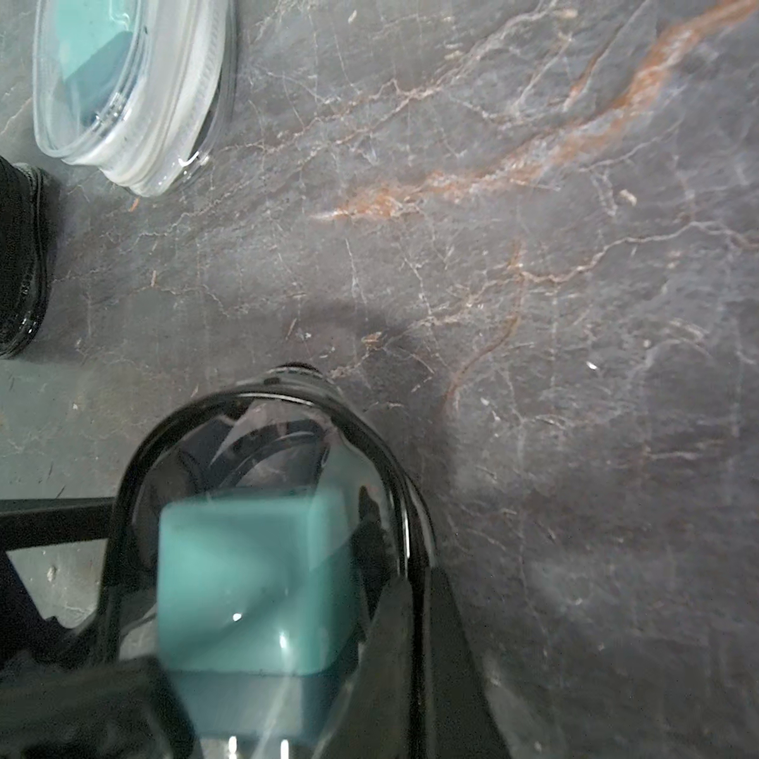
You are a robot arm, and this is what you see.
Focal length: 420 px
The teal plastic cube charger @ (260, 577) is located 0.034 m from the end effector's fingertips.
